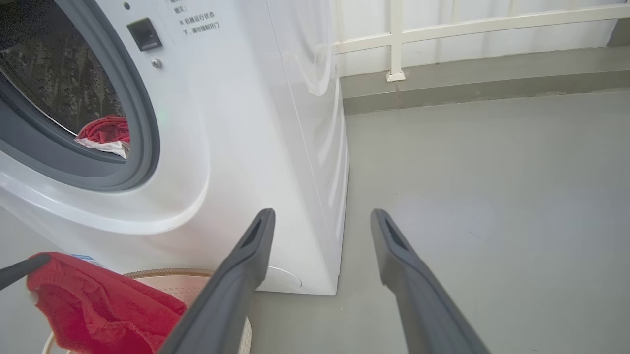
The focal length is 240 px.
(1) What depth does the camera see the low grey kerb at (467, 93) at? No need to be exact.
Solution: 802 mm
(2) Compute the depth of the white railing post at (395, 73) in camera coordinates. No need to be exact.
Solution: 878 mm
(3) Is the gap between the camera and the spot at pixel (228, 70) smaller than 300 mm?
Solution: yes
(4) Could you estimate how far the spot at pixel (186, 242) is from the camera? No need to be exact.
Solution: 362 mm
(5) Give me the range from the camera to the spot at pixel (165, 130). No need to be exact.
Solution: 249 mm
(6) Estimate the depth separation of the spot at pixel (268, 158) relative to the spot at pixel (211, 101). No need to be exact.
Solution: 31 mm
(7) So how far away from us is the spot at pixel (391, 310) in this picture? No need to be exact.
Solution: 398 mm
